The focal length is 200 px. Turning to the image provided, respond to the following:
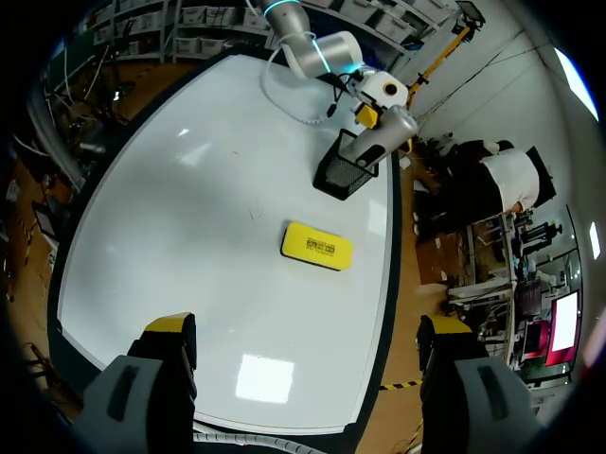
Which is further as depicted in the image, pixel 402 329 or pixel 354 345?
pixel 402 329

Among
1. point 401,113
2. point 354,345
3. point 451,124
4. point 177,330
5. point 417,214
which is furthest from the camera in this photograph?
point 451,124

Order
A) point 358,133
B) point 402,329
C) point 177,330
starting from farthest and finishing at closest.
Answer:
point 402,329 > point 358,133 > point 177,330

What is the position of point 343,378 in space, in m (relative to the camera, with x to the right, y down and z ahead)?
(0.059, 0.247, 0.264)

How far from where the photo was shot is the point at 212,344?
0.722 feet

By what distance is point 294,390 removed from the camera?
23.4 cm

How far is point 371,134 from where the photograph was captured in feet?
0.800

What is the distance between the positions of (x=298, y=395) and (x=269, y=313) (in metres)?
0.147

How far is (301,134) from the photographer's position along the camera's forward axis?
398 millimetres

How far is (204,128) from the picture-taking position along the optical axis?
1.047ft

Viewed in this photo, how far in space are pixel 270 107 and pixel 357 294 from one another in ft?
1.444

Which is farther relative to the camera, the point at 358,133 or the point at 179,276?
the point at 358,133

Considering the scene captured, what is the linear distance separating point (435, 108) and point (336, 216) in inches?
102.19

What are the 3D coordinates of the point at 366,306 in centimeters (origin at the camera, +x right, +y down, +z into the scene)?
(10.3, 13.3, 32.3)

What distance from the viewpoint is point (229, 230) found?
28.2 cm

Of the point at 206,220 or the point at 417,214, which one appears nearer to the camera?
the point at 206,220

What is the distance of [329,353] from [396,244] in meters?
0.255

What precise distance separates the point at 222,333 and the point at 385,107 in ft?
1.474

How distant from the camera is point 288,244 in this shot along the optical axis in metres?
0.285

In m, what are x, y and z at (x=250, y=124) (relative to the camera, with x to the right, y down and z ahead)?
(-0.119, -0.222, 0.360)

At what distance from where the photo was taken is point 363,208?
1.277 feet

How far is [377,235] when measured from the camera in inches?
14.99

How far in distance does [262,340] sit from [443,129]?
304.7 cm
